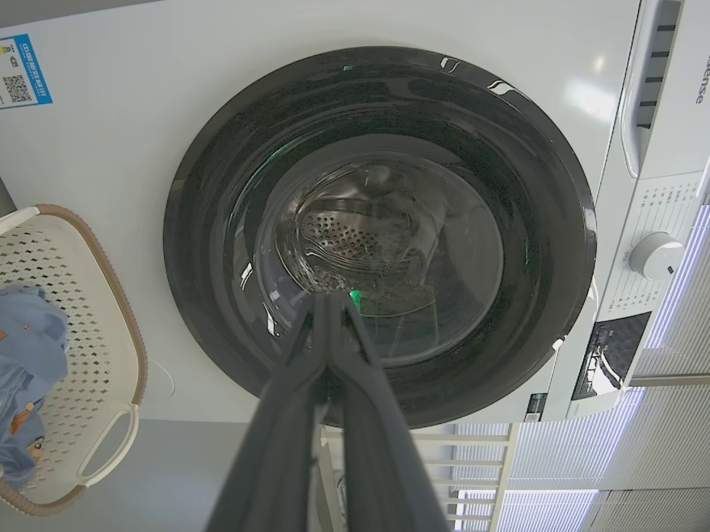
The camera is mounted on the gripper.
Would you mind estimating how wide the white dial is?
roughly 0.051 m
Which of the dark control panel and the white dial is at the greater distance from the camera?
the dark control panel
